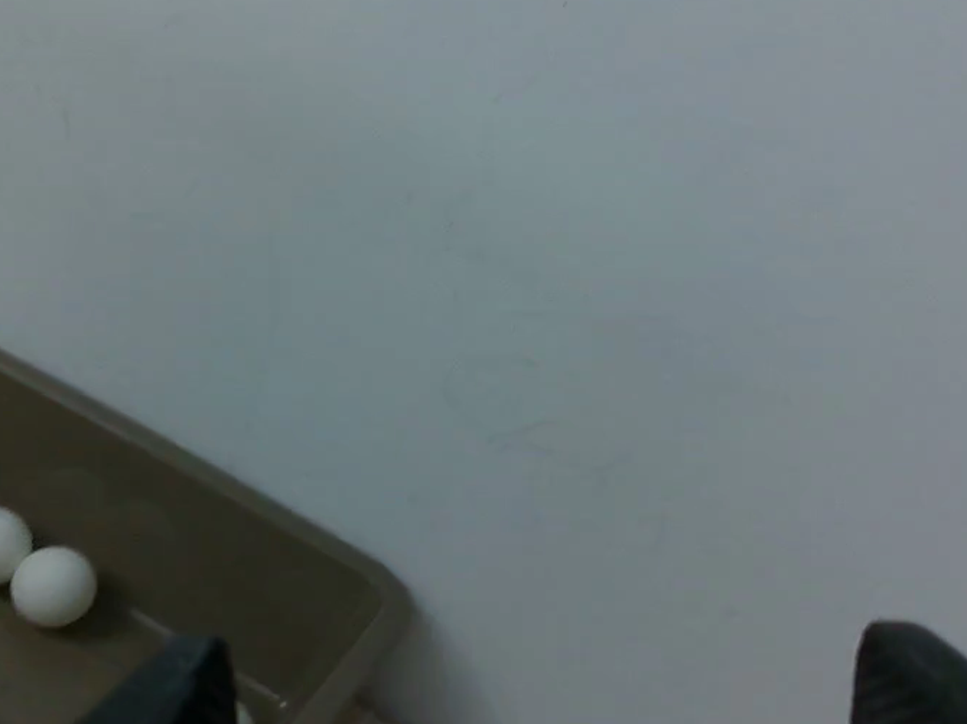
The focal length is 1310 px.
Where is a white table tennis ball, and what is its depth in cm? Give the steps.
Position in the image: (55, 580)
Edge pixels: (35, 624), (72, 549)
Size in pixels = sqrt((72 - 35)**2 + (624 - 549)**2) = 84 px
Real size ~ 4.0 cm
Distance from the camera = focal length * real size / size in pixels = 1310 * 4.0 / 84 = 62.4 cm
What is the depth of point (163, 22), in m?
0.58
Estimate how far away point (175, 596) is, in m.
0.69
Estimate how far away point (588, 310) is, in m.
0.57
